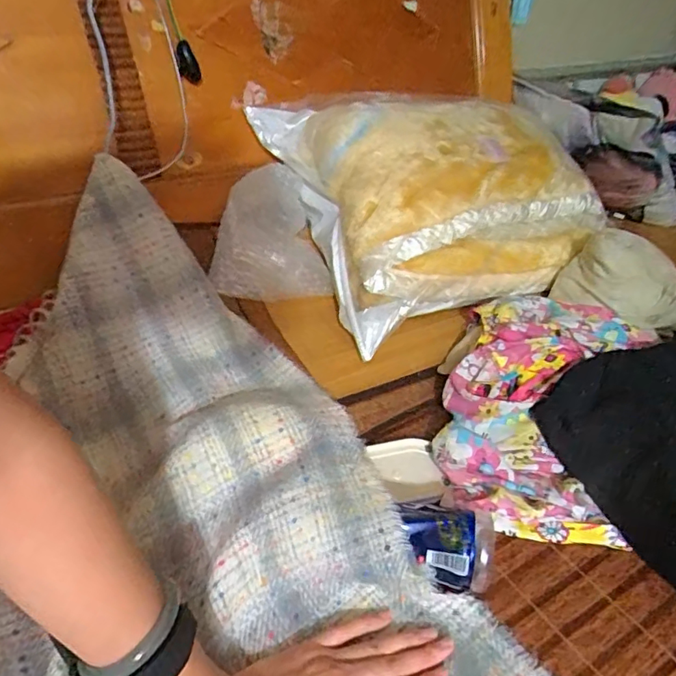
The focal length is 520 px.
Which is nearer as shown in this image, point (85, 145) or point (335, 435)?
point (335, 435)

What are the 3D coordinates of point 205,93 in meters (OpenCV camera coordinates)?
(-0.211, -0.389, 0.835)

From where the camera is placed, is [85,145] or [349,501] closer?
[349,501]

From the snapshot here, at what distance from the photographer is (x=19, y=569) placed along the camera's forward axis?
0.29 metres

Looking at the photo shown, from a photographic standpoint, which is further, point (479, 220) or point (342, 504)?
point (479, 220)

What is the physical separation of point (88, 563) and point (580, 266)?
0.67 m

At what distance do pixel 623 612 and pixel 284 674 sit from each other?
0.29m

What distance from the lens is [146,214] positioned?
659 millimetres

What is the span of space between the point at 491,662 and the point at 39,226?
0.72m

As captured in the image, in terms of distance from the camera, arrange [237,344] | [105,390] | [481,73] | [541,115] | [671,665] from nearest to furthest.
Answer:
1. [671,665]
2. [105,390]
3. [237,344]
4. [541,115]
5. [481,73]

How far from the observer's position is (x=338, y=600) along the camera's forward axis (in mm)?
464

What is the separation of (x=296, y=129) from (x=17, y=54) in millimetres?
369

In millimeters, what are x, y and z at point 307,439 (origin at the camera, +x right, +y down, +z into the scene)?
(-30, 99, 513)

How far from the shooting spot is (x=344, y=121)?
0.75 metres

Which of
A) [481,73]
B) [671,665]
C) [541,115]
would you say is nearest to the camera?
[671,665]

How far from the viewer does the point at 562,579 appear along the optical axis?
0.47 m

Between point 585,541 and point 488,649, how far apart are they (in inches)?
5.89

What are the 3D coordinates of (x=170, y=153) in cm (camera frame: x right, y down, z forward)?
(-24.4, -26.9, 76.4)

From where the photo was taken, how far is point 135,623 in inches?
12.51

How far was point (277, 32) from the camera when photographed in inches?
30.55

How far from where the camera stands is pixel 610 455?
0.52m

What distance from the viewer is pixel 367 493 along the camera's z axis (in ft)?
1.56

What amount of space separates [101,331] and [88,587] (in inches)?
14.65
